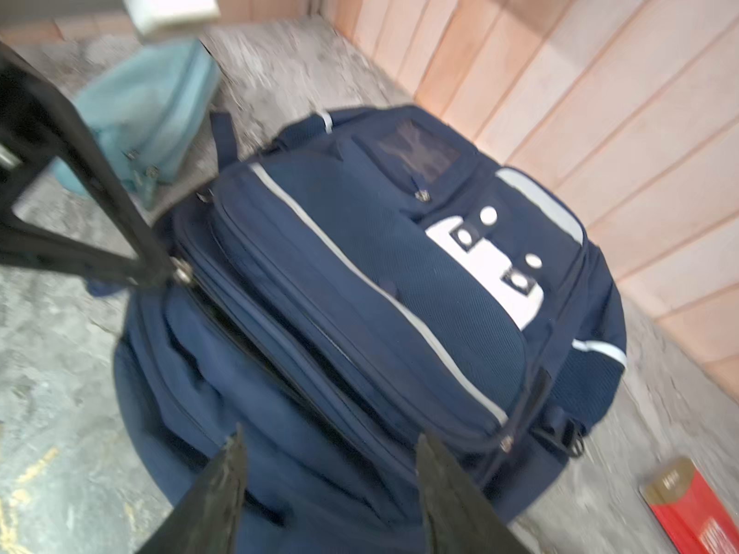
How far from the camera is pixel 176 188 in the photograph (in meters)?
0.306

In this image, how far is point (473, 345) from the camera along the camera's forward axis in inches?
8.37

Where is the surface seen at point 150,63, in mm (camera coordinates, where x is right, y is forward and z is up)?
(-245, 314, 225)

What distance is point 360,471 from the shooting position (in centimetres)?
16.3

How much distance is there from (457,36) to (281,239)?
490 mm

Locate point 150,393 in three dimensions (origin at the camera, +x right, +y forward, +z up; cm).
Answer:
(-12.7, 16.5, -6.3)

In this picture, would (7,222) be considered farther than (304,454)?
No

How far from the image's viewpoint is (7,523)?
0.527 ft

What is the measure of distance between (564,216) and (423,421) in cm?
26.7

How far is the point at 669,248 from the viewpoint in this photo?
449 millimetres

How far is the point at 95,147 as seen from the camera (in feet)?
0.347

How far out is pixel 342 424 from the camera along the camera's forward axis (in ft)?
0.521

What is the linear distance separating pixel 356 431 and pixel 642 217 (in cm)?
48.6

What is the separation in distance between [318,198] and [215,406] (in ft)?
0.491

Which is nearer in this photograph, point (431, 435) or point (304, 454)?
point (431, 435)

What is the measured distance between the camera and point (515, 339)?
23.1 cm

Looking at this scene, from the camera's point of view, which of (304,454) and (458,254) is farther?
(458,254)

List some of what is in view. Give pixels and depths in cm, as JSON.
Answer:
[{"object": "bag", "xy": [386, 287], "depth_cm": 21.3}]
